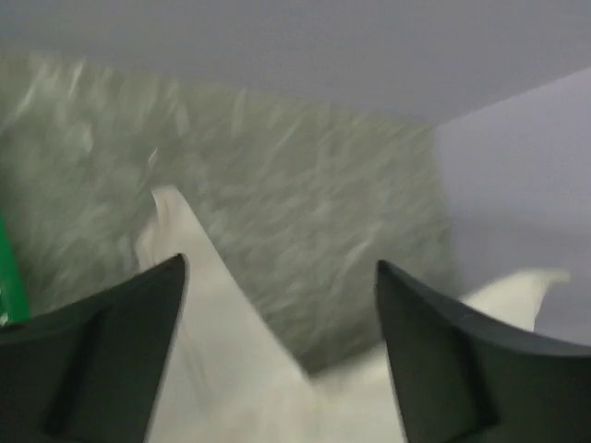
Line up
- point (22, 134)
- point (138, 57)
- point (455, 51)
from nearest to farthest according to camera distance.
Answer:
point (22, 134), point (138, 57), point (455, 51)

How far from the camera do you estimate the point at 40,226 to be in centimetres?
31.3

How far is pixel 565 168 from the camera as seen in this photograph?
0.628m

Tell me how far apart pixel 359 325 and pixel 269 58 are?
1.311ft

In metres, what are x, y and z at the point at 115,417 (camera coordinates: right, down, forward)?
(-0.047, 0.051, 0.094)

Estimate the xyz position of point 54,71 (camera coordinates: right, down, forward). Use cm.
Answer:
(-22.5, -14.4, 33.6)

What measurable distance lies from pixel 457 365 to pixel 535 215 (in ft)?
2.374

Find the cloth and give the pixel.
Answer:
(223,351)

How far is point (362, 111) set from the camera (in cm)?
61.5

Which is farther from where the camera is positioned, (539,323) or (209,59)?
(539,323)

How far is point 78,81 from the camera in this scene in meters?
0.355

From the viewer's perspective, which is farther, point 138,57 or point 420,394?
point 138,57

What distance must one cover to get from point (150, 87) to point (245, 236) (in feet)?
0.667

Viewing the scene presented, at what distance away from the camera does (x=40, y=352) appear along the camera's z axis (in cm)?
6.6

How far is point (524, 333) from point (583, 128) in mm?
713

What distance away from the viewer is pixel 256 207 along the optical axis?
18.70 inches

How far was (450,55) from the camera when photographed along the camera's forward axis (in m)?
0.475

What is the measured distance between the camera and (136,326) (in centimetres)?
10.5
